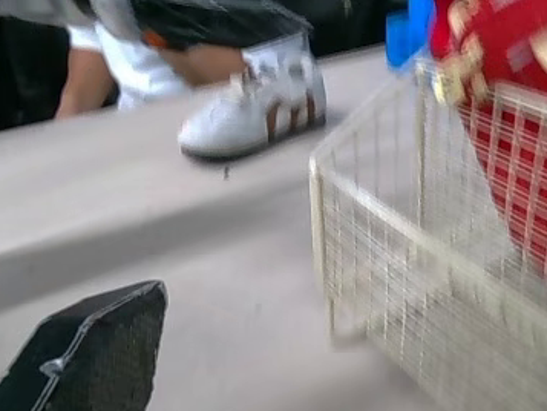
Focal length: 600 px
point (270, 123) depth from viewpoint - 55 centimeters.
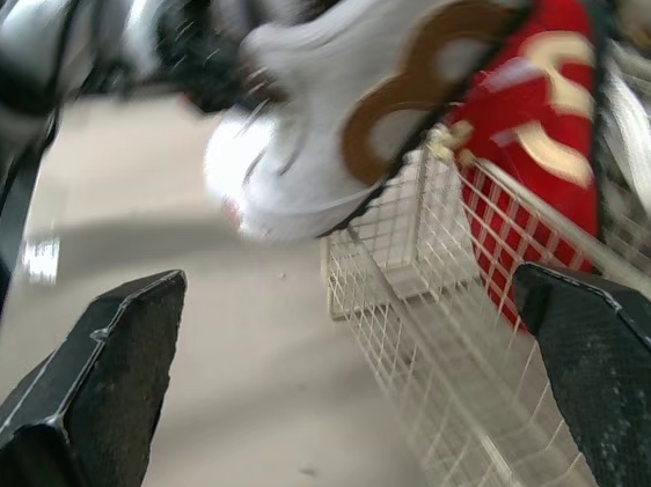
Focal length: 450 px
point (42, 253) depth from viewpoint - 39 centimeters.
